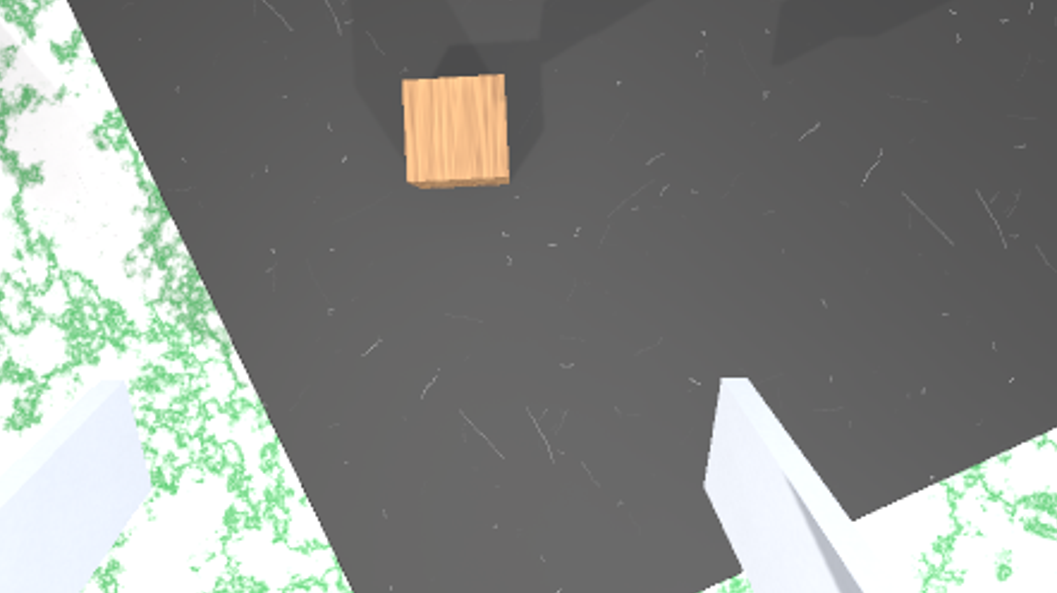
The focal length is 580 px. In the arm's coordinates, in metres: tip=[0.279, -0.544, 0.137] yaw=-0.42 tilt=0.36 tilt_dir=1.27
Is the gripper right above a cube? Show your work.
Cube: pixel (455, 132)
Spot straight below the gripper: (480, 294)
Offset right in the image ≈ -0.009 m
Offset up in the image ≈ 0.079 m
Image right, in the arm's axes = (cos(yaw), sin(yaw)) = (cos(-0.42), sin(-0.42)) = (0.913, -0.408)
Image up, in the arm's axes = (-sin(yaw), cos(yaw)) = (0.408, 0.913)
Move = offset right × image right + offset up × image up = -0.009 × (0.913, -0.408) + 0.079 × (0.408, 0.913) = (0.024, 0.076) m
Target = tip + move = (0.279, -0.544) + (0.024, 0.076) = (0.303, -0.468) m
Distance to move = √(0.024² + 0.076²) = 0.080 m
Lined up (within 0.02 m)? 0.080 ≥ 0.02, so no
